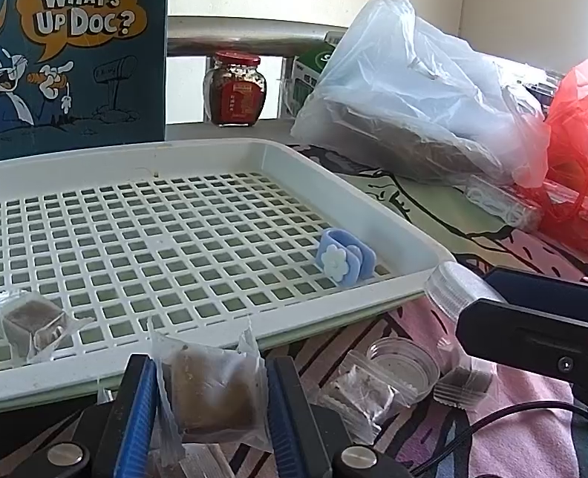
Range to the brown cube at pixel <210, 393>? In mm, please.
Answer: approximately 113mm
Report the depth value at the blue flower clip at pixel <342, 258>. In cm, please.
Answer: approximately 27.7cm
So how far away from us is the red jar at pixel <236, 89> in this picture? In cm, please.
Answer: approximately 58.8cm
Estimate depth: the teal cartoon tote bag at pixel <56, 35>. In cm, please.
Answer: approximately 40.6cm
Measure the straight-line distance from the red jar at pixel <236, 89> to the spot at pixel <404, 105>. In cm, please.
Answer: approximately 22.3cm
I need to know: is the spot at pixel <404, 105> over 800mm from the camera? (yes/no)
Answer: no
